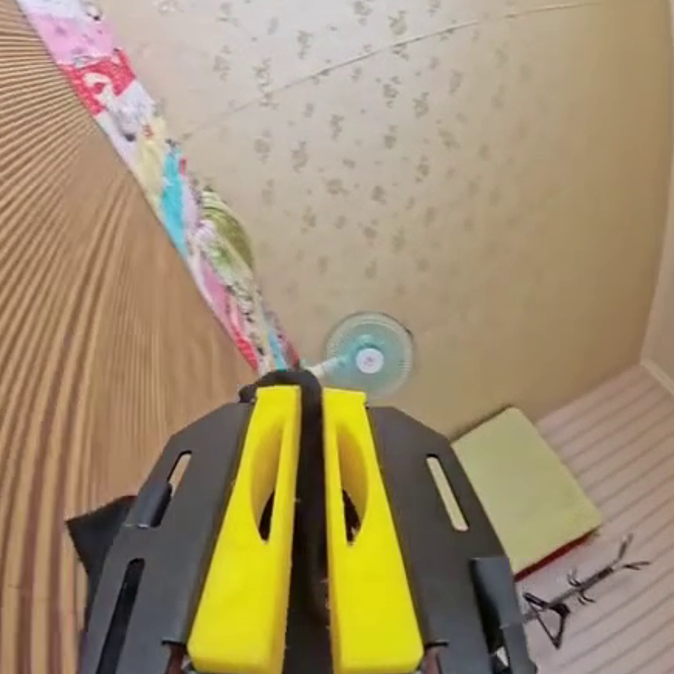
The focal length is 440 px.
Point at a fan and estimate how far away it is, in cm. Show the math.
Location: (366, 350)
Edge pixels: (330, 334), (407, 380)
Size in the image = sqrt((407 - 330)^2 + (380 - 334)^2) = 90 px
True size ≈ 47.5 cm
Depth = focal length * true size / size in the image = 440 * 47.5 / 90 = 232.2 cm
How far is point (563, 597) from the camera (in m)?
2.791
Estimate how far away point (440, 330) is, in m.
2.817
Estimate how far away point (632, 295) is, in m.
3.123
